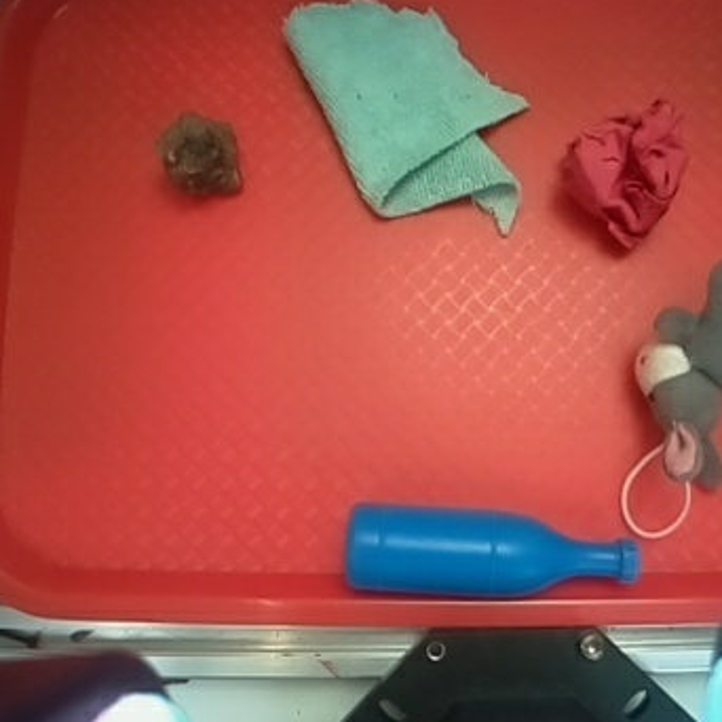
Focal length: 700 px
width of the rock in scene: 3.0 cm
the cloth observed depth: 28.4 cm
